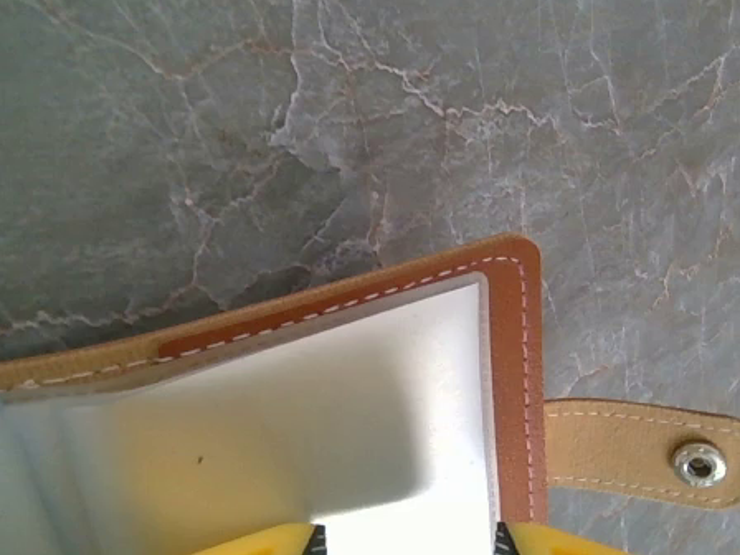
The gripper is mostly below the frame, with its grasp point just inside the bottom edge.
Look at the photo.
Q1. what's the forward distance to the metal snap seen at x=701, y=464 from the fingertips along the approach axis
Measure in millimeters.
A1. 45 millimeters

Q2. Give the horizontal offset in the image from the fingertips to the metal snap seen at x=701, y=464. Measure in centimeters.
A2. 6.4 centimeters right

